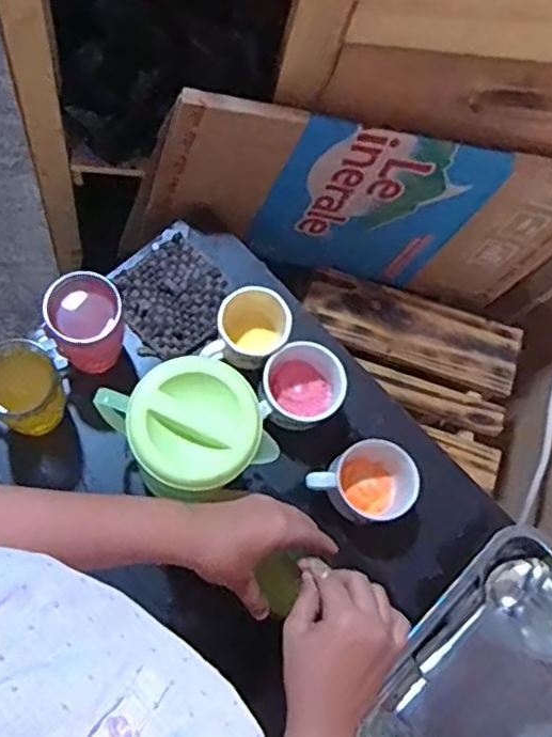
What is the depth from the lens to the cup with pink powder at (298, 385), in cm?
72.1
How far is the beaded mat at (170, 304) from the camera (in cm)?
77.3
